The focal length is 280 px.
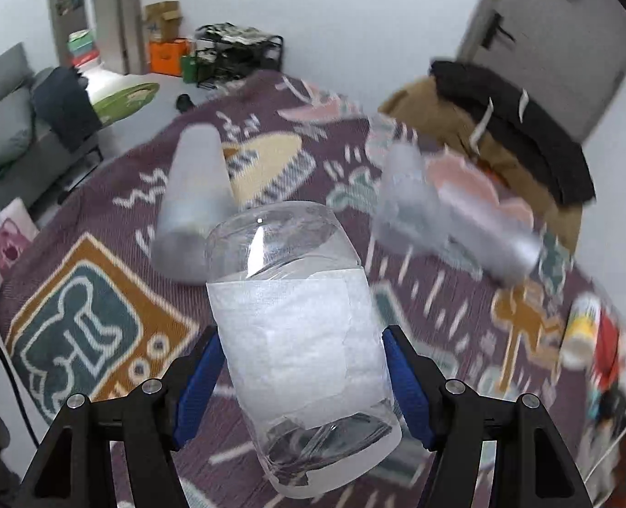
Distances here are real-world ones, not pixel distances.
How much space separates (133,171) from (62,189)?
1425mm

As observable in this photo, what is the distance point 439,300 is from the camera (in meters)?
0.287

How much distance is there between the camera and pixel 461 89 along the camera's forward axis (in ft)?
1.567

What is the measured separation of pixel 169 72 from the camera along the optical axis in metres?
1.849

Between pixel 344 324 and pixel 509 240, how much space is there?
0.274 metres

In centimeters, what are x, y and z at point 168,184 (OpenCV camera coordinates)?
(-13.4, -6.5, 23.3)

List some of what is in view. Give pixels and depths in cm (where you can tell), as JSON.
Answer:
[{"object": "patterned blanket", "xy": [123, 281], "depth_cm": 23.0}, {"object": "clear plastic cup", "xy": [302, 345]}]

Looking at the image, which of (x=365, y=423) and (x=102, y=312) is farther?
(x=102, y=312)

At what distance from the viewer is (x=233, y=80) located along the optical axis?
1.643 meters

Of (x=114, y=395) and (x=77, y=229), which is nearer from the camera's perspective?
(x=114, y=395)

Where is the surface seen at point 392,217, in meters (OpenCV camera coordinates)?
(0.080, -0.036, 0.273)

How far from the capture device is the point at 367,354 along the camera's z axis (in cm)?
11.1

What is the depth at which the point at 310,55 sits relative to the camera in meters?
1.463

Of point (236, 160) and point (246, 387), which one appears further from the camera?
point (236, 160)

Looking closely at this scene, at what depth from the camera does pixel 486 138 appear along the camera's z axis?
50.4 cm

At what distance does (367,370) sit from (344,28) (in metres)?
1.761

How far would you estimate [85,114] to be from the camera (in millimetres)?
889

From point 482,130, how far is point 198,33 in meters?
1.857
